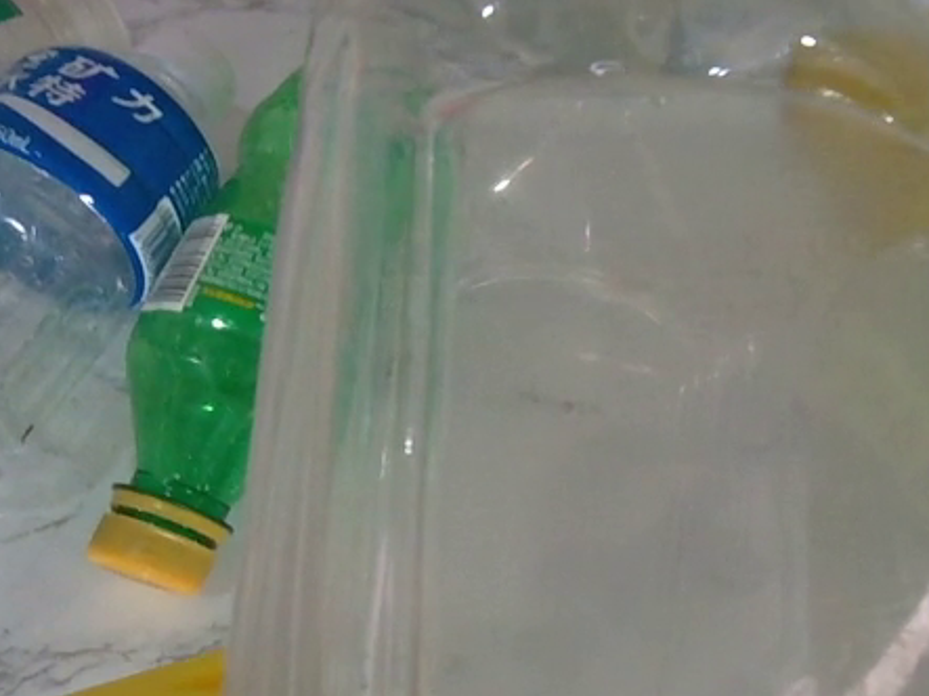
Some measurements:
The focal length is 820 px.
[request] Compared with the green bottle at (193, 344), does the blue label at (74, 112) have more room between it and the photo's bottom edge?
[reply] yes
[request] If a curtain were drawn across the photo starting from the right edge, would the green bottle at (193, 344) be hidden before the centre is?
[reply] no
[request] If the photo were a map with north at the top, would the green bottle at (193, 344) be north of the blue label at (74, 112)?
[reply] no
